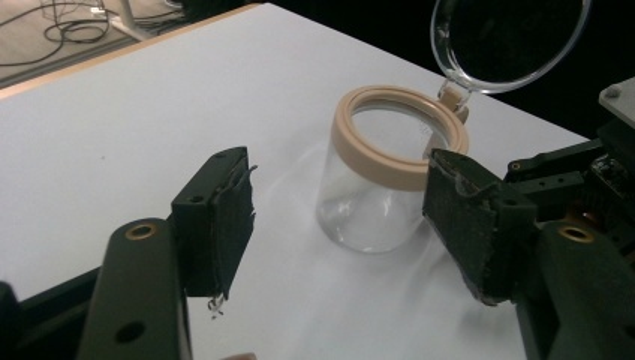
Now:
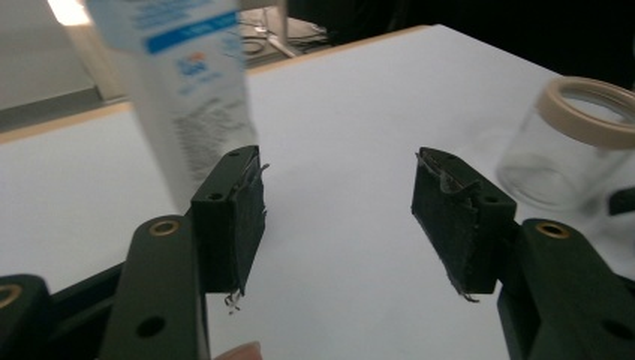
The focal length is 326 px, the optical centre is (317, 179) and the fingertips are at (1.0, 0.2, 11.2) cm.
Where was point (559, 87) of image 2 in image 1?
[354, 104]
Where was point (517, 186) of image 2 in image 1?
[340, 227]
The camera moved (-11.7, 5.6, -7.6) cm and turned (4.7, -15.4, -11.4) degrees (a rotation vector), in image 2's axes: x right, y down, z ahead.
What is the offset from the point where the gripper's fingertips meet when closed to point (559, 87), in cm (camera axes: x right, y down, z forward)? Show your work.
In image 1: (354, 104)
Lens distortion: small
Corrected for the turn = (354, 104) rotated by (-4.7, 15.4, 11.4) degrees = (459, 145)
Disparity in x = 459 - 559 = -100 px
Pixels from centre = 459 - 317 = 142 px
Depth = (focal length * move right - pixels from centre * move ahead) / disparity = (326 * (-11.7) - 142 * (-7.6)) / (-100) = (-3814.2 - (-1079.2)) / (-100) = -2735 / (-100) = 27.4 cm
Right of the camera ~ 20.6 cm
Down from the camera ~ -7.8 cm
From the fingertips = (right, down, depth) - fingertips = (20.6, -7.8, 27.4) - (1.0, 0.2, 11.2) = (19.6, -8.0, 16.2) cm
Is that point where the fingertips would close? no
